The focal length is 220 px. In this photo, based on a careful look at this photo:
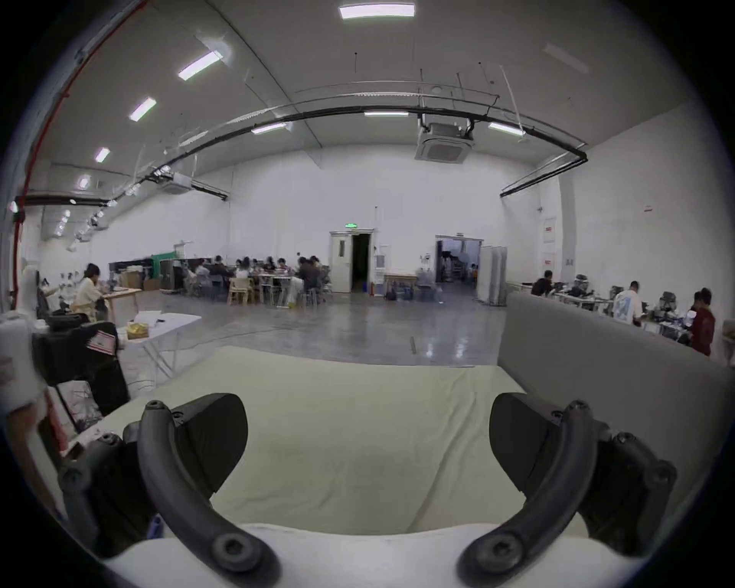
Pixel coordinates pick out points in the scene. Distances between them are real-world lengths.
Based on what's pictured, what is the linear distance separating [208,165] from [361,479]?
10.534m

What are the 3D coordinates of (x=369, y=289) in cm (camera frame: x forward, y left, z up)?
(725.0, -6.8, 17.6)

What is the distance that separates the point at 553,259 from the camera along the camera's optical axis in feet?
18.574

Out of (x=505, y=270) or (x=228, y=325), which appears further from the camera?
(x=505, y=270)

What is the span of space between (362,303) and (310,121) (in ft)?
18.549

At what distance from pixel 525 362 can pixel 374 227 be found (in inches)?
259.29

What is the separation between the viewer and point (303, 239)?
723.3 centimetres

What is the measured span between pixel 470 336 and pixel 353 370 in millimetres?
2876

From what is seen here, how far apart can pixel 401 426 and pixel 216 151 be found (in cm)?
921.2

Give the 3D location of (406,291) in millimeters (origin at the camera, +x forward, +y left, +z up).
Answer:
(6593, -1186, 80)

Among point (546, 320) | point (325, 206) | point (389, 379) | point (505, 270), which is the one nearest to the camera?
point (546, 320)

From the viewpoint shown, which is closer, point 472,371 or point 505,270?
point 472,371

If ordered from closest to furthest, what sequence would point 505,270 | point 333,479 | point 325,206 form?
point 333,479, point 505,270, point 325,206

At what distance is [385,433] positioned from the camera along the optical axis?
71.9 cm

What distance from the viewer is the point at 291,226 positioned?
717.5cm

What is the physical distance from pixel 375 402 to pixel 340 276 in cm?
659.7

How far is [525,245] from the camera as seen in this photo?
6.505 metres

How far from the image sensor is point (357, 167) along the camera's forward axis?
6648mm

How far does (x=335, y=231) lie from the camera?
710.2 cm

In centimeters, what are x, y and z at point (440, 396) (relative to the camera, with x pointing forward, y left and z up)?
(95.8, -35.6, -50.2)

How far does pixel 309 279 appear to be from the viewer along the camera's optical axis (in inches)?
192.82

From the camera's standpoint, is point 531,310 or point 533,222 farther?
point 533,222

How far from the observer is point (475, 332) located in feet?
11.993
